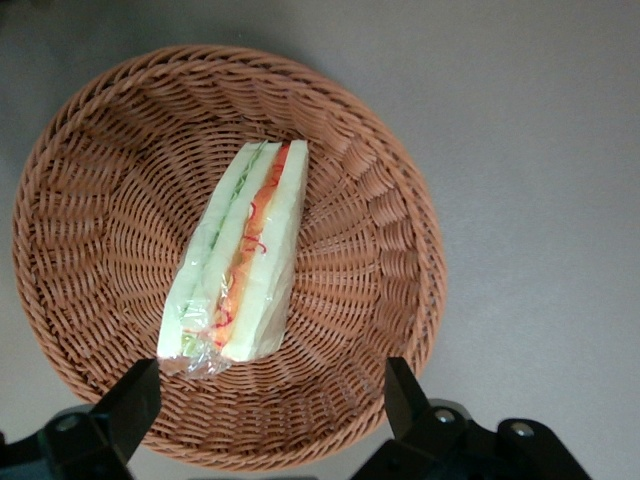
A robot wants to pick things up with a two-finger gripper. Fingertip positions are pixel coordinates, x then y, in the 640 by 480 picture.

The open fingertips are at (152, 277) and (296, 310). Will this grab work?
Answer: Yes

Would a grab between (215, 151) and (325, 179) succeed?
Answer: No

